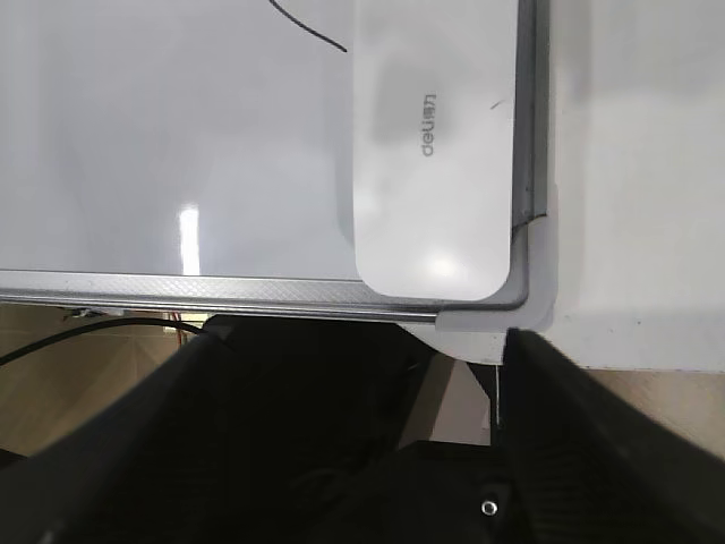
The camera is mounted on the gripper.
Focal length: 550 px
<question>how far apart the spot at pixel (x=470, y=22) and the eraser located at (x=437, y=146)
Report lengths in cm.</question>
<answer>4.8 centimetres</answer>
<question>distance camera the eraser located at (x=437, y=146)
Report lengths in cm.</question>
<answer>21.5 centimetres</answer>
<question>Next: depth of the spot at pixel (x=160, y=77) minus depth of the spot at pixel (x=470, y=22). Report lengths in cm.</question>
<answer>7.1 centimetres</answer>
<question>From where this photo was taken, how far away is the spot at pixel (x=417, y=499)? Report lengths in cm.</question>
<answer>27.3 centimetres</answer>
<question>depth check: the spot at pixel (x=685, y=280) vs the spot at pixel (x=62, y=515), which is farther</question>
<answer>the spot at pixel (x=685, y=280)</answer>
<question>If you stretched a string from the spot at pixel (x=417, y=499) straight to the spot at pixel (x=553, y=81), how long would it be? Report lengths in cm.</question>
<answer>20.4 centimetres</answer>
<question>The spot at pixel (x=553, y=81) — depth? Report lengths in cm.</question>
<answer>23.6 centimetres</answer>
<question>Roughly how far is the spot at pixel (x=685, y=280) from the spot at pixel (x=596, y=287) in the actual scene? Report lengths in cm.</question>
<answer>3.4 centimetres</answer>
